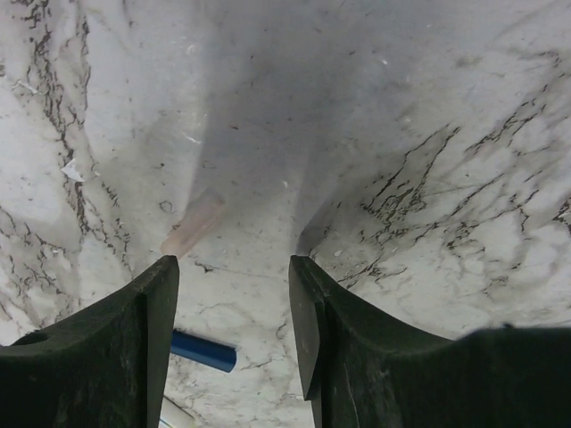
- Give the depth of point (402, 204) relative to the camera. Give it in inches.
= 5.3
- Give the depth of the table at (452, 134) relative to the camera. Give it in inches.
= 4.5
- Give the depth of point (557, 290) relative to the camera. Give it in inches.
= 6.1
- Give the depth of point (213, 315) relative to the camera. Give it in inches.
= 7.7
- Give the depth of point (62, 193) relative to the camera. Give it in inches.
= 5.8
